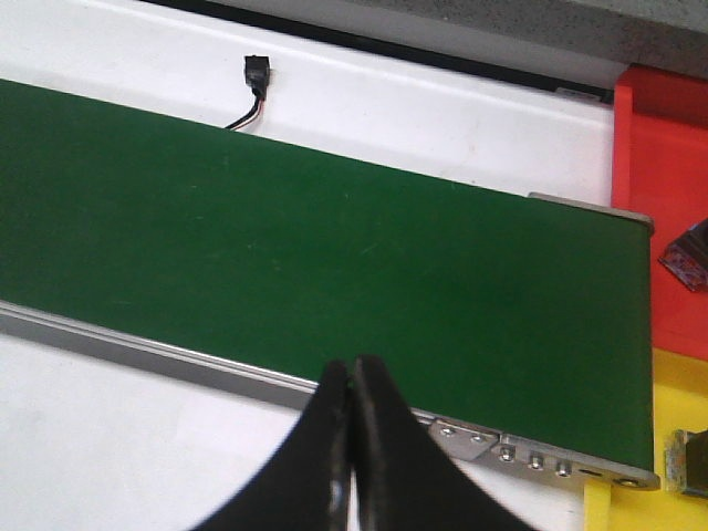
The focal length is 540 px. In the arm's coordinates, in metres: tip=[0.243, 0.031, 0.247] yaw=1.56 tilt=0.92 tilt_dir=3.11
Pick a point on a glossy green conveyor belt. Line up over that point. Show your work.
Glossy green conveyor belt: pixel (235, 246)
Spot straight below the gripper: (354, 508)
Error right in the image ≈ -0.069 m
Error up in the image ≈ 0.139 m
Image right, in the arm's axes = (cos(yaw), sin(yaw)) = (cos(1.56), sin(1.56)) = (0.011, 1.000)
Image up, in the arm's axes = (-sin(yaw), cos(yaw)) = (-1.000, 0.011)
Move = error right × image right + error up × image up = -0.069 × (0.011, 1.000) + 0.139 × (-1.000, 0.011) = (-0.140, -0.067) m
New position = tip + move = (0.243, 0.031) + (-0.140, -0.067) = (0.103, -0.036) m
Distance to move = √((-0.140)² + (-0.067)²) = 0.155 m
Lined up to begin with (within 0.02 m)? 0.155 ≥ 0.02, so no
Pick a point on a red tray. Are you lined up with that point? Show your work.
Red tray: pixel (659, 174)
Spot straight below the gripper: (354, 508)
Error right in the image ≈ 0.250 m
Error up in the image ≈ 0.253 m
Image right, in the arm's axes = (cos(yaw), sin(yaw)) = (cos(1.56), sin(1.56)) = (0.011, 1.000)
Image up, in the arm's axes = (-sin(yaw), cos(yaw)) = (-1.000, 0.011)
Move = error right × image right + error up × image up = 0.250 × (0.011, 1.000) + 0.253 × (-1.000, 0.011) = (-0.250, 0.253) m
New position = tip + move = (0.243, 0.031) + (-0.250, 0.253) = (-0.007, 0.284) m
Distance to move = √((-0.250)² + 0.253²) = 0.356 m
Lined up (within 0.02 m)? 0.356 ≥ 0.02, so no
